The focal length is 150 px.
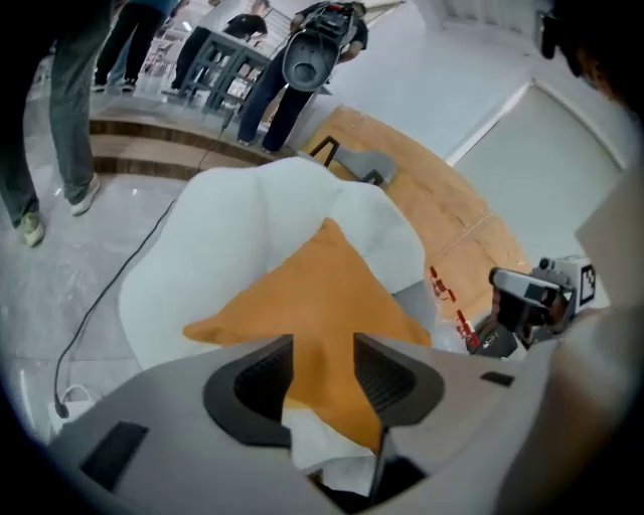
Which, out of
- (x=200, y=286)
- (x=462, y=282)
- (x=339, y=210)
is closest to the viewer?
(x=200, y=286)

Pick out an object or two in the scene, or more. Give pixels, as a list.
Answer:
- cushion (322, 292)

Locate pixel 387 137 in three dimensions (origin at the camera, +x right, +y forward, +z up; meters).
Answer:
(0.479, 0.908, 0.898)

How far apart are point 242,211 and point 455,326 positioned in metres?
0.95

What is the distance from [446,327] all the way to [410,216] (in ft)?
2.16

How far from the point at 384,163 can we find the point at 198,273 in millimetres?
1142

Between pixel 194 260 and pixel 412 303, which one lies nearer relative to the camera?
pixel 194 260

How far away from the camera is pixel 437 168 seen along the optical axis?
2.387 feet

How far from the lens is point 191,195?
0.21 meters

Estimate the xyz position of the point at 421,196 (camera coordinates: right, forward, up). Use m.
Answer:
(0.602, 0.808, 0.376)

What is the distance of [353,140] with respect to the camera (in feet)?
3.55

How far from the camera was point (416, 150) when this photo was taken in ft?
2.61

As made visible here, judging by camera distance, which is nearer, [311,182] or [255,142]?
[311,182]

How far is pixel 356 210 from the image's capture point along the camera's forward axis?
0.45m

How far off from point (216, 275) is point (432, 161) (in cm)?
119.2

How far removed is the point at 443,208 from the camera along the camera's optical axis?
73.2 cm

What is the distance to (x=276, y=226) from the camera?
13.48 inches

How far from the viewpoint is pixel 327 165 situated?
102.4cm
